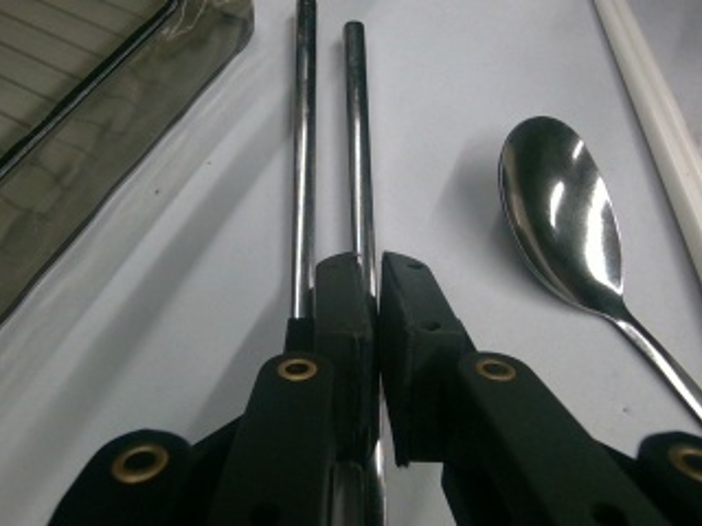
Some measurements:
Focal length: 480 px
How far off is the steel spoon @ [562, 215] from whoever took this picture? From the lens, the steel spoon @ [562, 215] is about 11.4 cm away.
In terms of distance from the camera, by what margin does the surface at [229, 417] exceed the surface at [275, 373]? Along the optical axis, the surface at [229, 417] is offset behind the surface at [275, 373] by 3.3 cm.
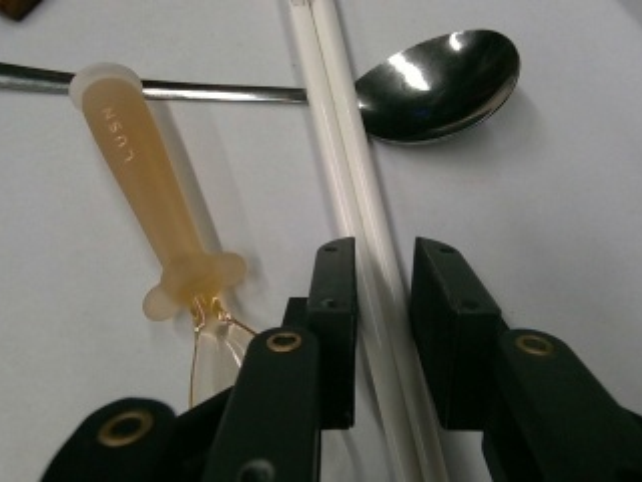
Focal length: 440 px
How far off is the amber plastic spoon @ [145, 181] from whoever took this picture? From the lens, the amber plastic spoon @ [145, 181] is about 11.9 cm away.
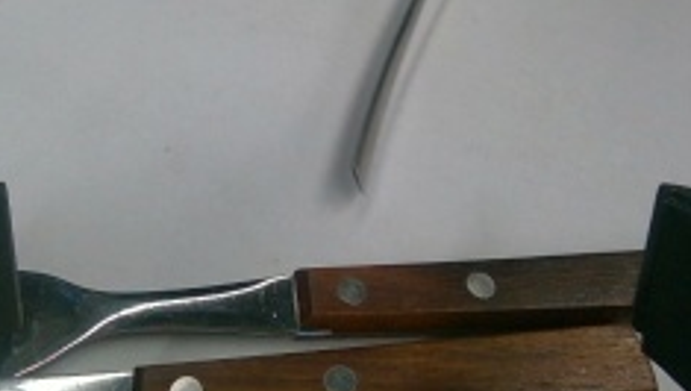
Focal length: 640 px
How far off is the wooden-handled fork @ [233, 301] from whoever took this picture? From the lens, the wooden-handled fork @ [233, 301] is about 12.8 cm away.
